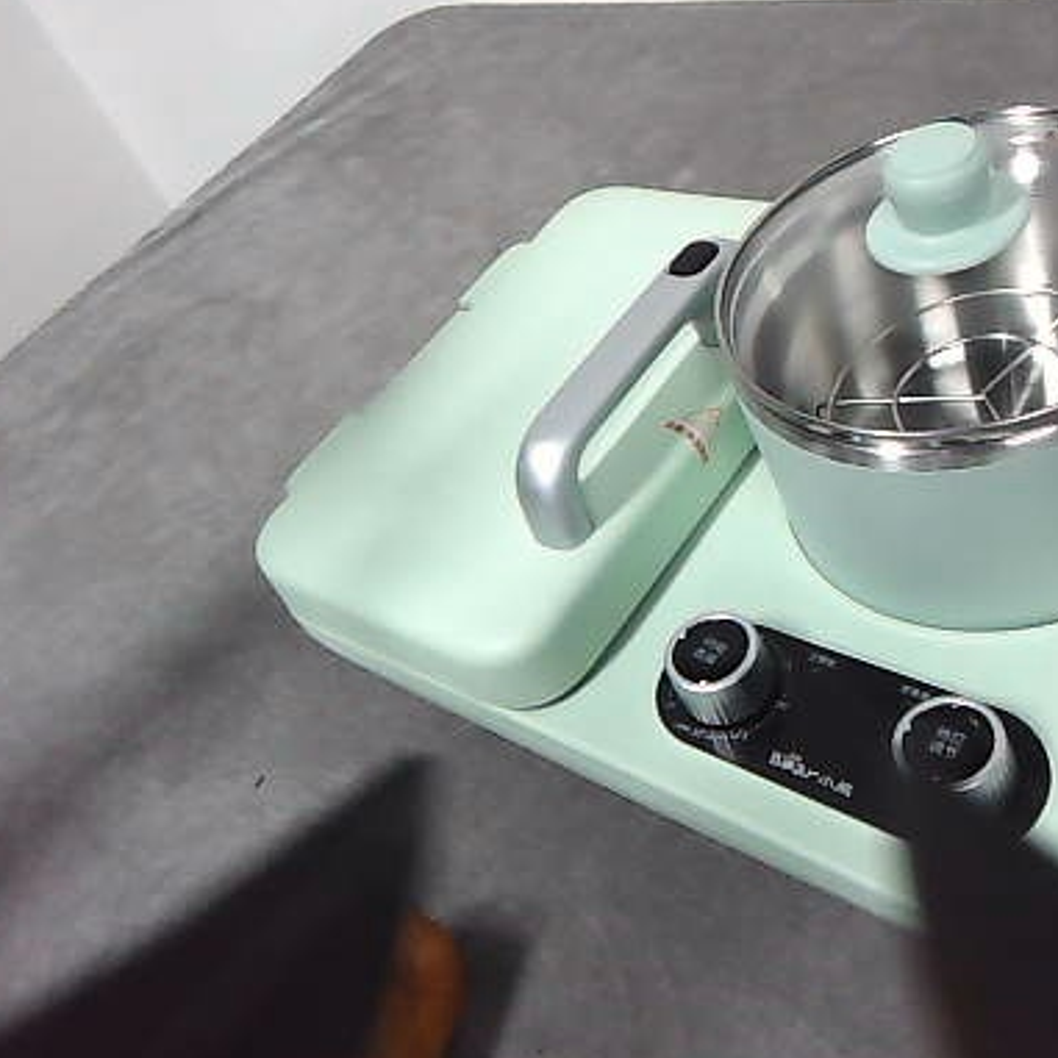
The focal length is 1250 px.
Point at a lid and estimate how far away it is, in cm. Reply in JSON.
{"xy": [992, 279], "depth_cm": 39.2}
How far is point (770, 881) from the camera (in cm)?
43.0
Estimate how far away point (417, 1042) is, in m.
0.407
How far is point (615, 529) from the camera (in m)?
0.449
